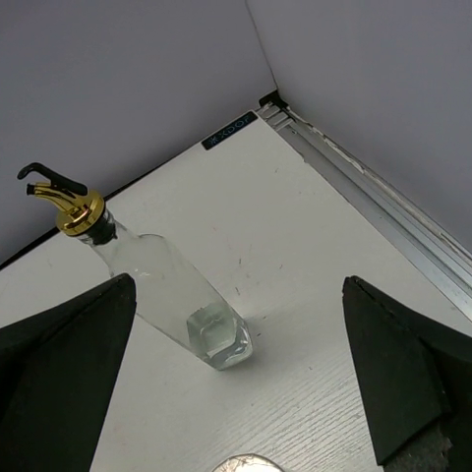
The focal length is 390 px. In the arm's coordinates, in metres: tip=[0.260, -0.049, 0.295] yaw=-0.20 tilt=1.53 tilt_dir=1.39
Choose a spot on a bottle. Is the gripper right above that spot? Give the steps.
Bottle: pixel (179, 302)
Spot straight below the gripper: (355, 428)
Offset right in the picture ≈ -0.115 m
Offset up in the picture ≈ 0.081 m
Picture right, in the arm's axes = (cos(yaw), sin(yaw)) = (cos(-0.20), sin(-0.20)) = (0.980, -0.199)
Picture up, in the arm's axes = (-sin(yaw), cos(yaw)) = (0.199, 0.980)
Move = offset right * picture right + offset up * picture up = -0.115 * (0.980, -0.199) + 0.081 * (0.199, 0.980) = (-0.097, 0.102) m
Goal = tip + move = (0.260, -0.049) + (-0.097, 0.102) = (0.163, 0.053) m
Distance to move = sqrt((-0.097)^2 + 0.102^2) = 0.141 m
Lined up (within 0.02 m)? 0.141 >= 0.02, so no
